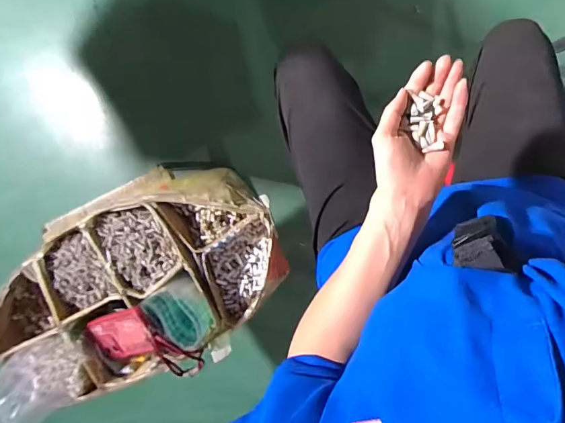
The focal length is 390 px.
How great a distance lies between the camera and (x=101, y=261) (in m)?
0.73

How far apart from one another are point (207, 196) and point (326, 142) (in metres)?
0.25

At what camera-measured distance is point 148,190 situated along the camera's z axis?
0.82 meters

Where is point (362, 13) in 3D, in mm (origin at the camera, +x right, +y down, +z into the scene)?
(227, -560, 1048)

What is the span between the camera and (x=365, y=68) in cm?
106.6

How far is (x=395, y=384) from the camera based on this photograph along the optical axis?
24.9cm

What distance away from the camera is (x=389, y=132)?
14.28 inches

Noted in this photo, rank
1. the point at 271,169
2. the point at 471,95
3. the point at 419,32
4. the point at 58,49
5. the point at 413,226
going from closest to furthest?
the point at 413,226 → the point at 471,95 → the point at 419,32 → the point at 271,169 → the point at 58,49

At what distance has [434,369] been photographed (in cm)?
23.9

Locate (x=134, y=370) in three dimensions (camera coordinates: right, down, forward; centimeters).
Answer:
(-26.5, 28.8, 78.0)

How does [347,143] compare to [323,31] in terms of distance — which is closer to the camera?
[347,143]

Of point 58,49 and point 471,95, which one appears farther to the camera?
point 58,49

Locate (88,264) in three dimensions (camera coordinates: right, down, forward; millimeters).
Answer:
(-328, 88, 728)

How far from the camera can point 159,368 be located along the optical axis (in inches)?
28.92

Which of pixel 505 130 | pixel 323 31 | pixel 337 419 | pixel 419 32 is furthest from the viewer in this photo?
pixel 323 31

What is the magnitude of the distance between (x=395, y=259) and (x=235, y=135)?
2.958 feet

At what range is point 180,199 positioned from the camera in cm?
70.1

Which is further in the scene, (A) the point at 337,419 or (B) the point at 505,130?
(B) the point at 505,130

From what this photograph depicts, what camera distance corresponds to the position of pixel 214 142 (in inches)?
45.49

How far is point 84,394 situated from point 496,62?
895 millimetres

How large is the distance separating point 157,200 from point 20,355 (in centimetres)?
37.9

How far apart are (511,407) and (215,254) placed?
0.58m

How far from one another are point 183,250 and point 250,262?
12.1 centimetres
